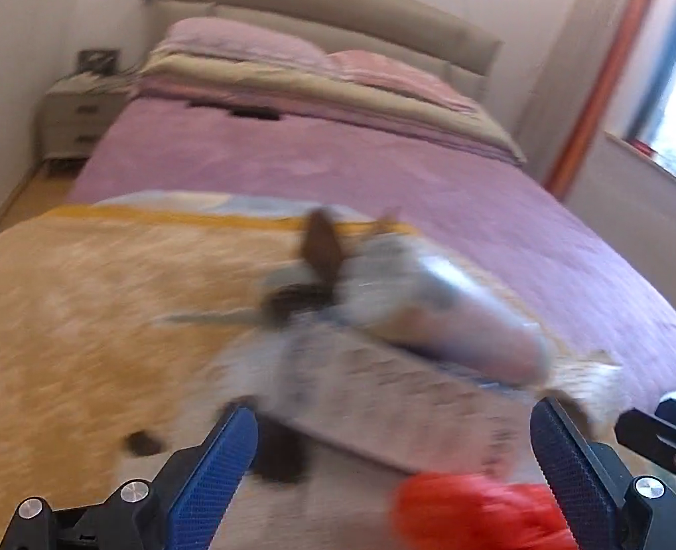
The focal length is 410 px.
Compare the depth of the purple bedspread at pixel [396, 179] and the pink-white tube at pixel [462, 317]. Which is farther?

The purple bedspread

Report the depth difference of the nightstand at pixel [70, 112] with respect to the cardboard box at pixel [389, 398]. Answer in cm.

~133.2cm

Guess how far the surface at [70, 314] is from the lens. Answer in cm.

~21.3cm

Is it the surface at [200, 226] or the surface at [507, 175] that's closer to the camera?

The surface at [200, 226]

What is the depth value of the surface at [613, 104], in cm?

~187.8cm

